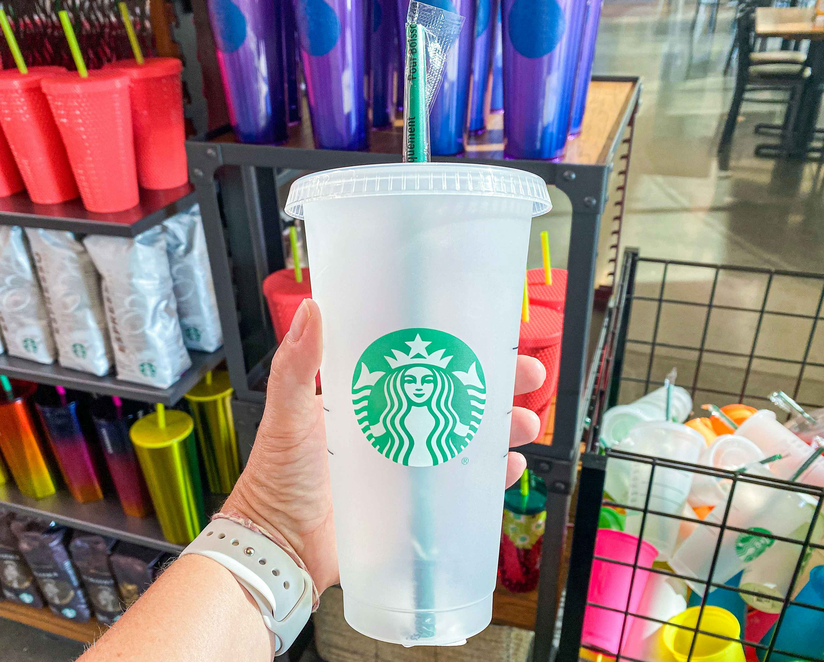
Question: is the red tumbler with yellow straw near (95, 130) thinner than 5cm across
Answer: No

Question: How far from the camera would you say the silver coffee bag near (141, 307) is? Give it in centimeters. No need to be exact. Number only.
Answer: 113

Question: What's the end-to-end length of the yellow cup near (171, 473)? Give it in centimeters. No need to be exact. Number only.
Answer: 21

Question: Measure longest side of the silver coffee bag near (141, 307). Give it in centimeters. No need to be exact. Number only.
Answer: 20

